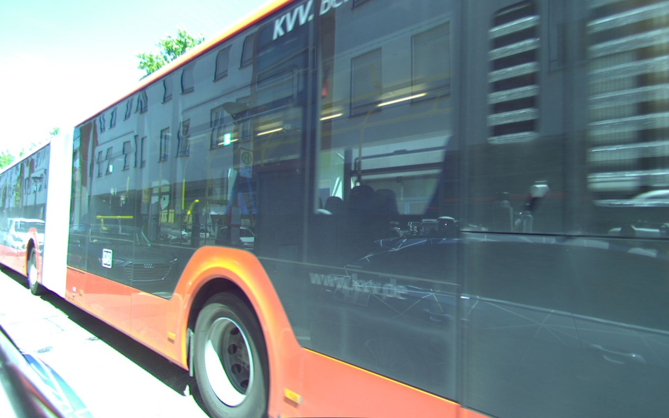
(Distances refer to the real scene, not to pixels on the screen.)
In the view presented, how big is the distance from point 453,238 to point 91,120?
4973mm

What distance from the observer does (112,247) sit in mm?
3858

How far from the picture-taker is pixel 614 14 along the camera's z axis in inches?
42.8

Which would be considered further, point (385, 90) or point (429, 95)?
point (385, 90)

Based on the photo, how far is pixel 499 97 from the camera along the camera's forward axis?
139 centimetres

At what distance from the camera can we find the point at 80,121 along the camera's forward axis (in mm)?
4979

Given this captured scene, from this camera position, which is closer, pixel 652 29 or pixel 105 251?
pixel 652 29

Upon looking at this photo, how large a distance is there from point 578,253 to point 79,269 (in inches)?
231

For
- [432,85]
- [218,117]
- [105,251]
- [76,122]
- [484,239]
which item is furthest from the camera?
[76,122]

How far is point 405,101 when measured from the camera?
157 centimetres

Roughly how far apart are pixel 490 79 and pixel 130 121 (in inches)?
149

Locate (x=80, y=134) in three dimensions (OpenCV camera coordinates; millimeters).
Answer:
(-3540, -1012, 4945)

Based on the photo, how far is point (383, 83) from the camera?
1.53 metres

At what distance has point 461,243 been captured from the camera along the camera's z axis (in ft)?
12.6

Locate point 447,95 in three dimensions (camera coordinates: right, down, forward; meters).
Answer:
(0.50, -0.46, 1.46)

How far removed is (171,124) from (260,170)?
139 cm

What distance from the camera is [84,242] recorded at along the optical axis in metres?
4.53

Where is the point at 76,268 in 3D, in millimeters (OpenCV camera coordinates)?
(-3513, 819, 4827)

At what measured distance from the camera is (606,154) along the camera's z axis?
1.10 m

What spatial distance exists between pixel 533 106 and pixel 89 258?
5283 mm

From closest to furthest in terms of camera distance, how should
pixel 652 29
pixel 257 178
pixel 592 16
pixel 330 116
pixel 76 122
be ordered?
pixel 652 29 < pixel 592 16 < pixel 330 116 < pixel 257 178 < pixel 76 122

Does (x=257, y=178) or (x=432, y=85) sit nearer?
(x=432, y=85)

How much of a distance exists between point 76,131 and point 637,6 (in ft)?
20.4
